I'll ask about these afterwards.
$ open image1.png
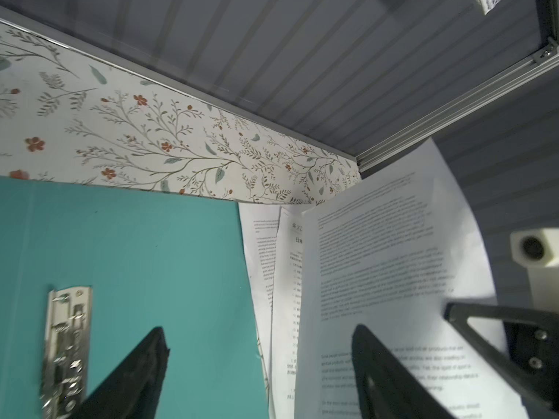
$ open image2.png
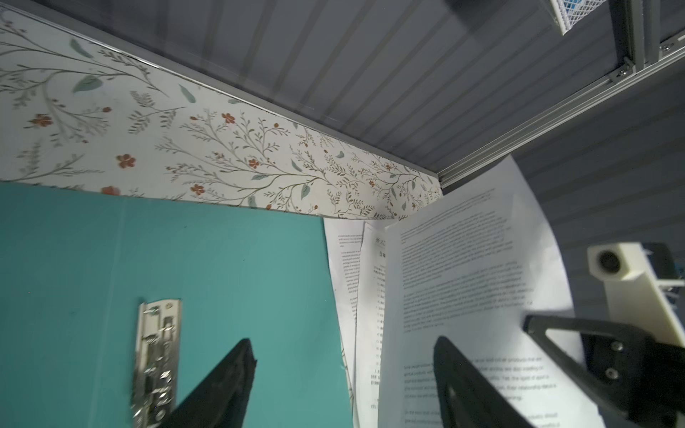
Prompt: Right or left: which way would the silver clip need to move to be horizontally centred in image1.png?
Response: right

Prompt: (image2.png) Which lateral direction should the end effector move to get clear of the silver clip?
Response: right

